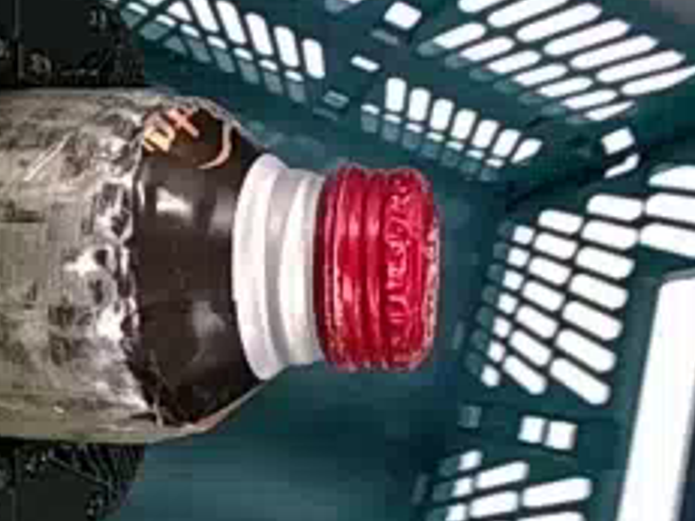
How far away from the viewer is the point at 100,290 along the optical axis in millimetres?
121

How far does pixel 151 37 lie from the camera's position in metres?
0.347

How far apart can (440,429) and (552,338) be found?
112 mm

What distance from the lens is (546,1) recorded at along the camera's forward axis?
0.746ft

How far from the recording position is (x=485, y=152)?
363mm

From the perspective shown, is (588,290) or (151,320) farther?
(588,290)

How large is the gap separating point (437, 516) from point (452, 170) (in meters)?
0.207

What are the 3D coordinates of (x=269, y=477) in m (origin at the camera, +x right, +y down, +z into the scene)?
(-0.043, 0.121, 0.367)

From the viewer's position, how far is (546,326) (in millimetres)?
323

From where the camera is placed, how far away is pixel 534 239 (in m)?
0.363

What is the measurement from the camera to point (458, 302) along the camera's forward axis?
406 millimetres

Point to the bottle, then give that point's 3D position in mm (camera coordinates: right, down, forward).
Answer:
(188, 266), at (-29, 1, 124)

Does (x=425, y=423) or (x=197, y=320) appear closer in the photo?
(x=197, y=320)

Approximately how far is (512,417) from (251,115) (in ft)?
0.734

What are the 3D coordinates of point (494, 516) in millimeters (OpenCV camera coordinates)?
(73, 127, 317)

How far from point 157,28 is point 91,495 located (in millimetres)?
251

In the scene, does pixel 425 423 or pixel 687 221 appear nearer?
pixel 687 221

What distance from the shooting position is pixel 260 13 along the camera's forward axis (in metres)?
0.295
